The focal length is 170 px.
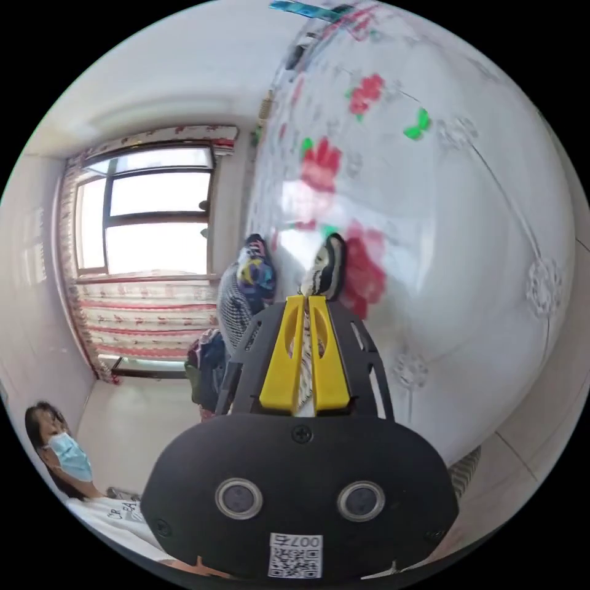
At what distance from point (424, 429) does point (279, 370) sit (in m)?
0.143

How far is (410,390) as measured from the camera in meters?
0.118

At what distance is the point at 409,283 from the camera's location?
0.124m

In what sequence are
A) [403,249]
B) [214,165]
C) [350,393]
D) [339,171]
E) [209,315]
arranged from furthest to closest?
1. [209,315]
2. [214,165]
3. [339,171]
4. [403,249]
5. [350,393]

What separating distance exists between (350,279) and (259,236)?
55.6 centimetres

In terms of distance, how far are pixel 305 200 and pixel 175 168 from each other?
184.4 centimetres

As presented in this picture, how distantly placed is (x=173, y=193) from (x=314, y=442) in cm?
210.7

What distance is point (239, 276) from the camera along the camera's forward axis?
46.4 centimetres

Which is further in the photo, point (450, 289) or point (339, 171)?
point (339, 171)

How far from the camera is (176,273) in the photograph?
4.941 ft

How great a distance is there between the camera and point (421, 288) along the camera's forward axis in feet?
0.372

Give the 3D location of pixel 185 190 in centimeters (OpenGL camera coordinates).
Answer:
(-113.5, 111.3, -130.7)

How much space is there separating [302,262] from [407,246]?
0.227 metres

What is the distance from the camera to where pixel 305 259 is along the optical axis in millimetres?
315

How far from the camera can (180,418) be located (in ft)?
4.699

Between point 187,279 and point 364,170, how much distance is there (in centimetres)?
178.3

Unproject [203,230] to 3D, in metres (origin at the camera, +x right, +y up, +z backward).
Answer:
(-0.944, 0.702, -1.487)

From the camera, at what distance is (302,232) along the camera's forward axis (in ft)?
1.052

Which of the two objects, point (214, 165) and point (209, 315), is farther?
point (209, 315)

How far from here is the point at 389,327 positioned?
0.476 ft

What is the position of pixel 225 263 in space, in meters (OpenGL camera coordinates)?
(-0.720, 0.370, -1.600)

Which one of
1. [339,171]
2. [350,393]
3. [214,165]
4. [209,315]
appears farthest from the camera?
[209,315]

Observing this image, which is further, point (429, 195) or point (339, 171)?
point (339, 171)
